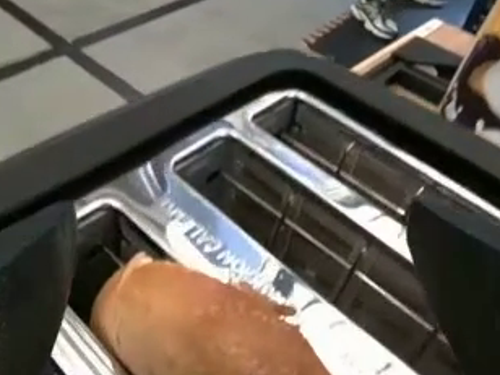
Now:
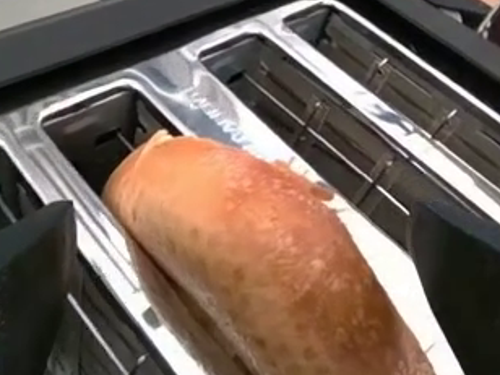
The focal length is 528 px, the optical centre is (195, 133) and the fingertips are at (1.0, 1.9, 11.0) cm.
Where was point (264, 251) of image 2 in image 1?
out of view
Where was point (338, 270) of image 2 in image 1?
out of view
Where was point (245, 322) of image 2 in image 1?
out of view
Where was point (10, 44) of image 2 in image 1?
out of view
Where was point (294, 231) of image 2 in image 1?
[260, 353]
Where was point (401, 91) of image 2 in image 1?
[372, 171]
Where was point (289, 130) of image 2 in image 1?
[271, 220]
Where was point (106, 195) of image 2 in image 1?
[94, 317]
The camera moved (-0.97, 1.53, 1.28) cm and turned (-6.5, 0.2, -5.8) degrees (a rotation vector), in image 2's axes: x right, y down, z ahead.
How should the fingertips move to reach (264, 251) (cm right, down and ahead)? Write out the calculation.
Same point in image 1: out of view, so can't triangulate
Depth ≈ 9.8 cm
Right of the camera = (x - centre x) · depth / focal length = (264 - 195) · 9.8 / 528 = 1.3 cm
Down from the camera = (y - centre y) · depth / focal length = (251 - 133) · 9.8 / 528 = 2.2 cm
From the fingertips = (right, down, depth) - fingertips = (1.3, 2.2, 9.8) - (1.0, 1.9, 11.0) = (0.3, 0.3, -1.2) cm
Between the fingers? yes
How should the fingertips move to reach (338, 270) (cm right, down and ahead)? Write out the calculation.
Same point in image 1: out of view, so can't triangulate
Depth ≈ 9.7 cm
Right of the camera = (x - centre x) · depth / focal length = (338 - 195) · 9.7 / 528 = 2.6 cm
Down from the camera = (y - centre y) · depth / focal length = (270 - 133) · 9.7 / 528 = 2.5 cm
From the fingertips = (right, down, depth) - fingertips = (2.6, 2.5, 9.7) - (1.0, 1.9, 11.0) = (1.6, 0.6, -1.3) cm
Between the fingers? yes
